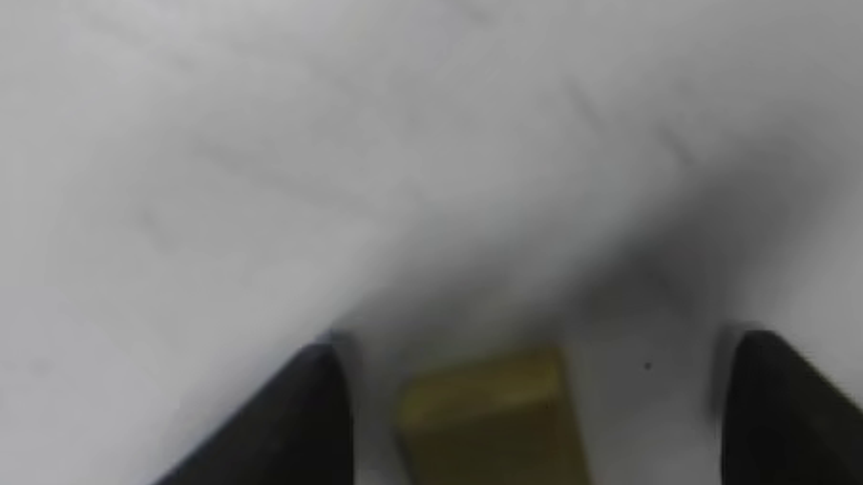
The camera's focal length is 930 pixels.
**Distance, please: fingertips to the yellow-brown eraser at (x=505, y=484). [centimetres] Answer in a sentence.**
Measured from the fingertips, the yellow-brown eraser at (x=505, y=484) is 1.0 cm away.

